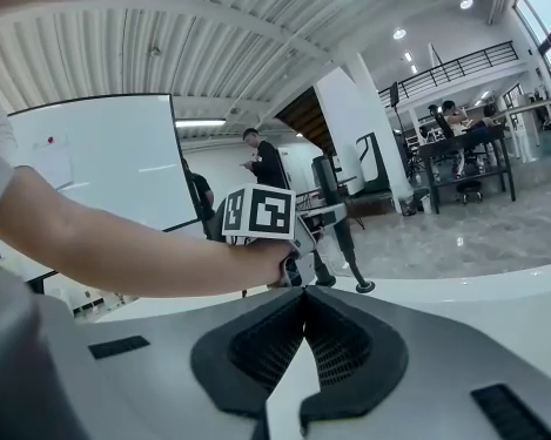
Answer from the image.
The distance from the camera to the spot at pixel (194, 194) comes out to 1.12 meters.
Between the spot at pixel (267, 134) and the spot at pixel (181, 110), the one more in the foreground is the spot at pixel (181, 110).
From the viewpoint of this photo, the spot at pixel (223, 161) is 4.51 meters away.
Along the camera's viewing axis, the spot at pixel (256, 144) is 2.21 meters out.
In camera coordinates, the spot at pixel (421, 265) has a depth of 1.09 meters.
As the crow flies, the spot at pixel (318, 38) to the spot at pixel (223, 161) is 3.54 meters.
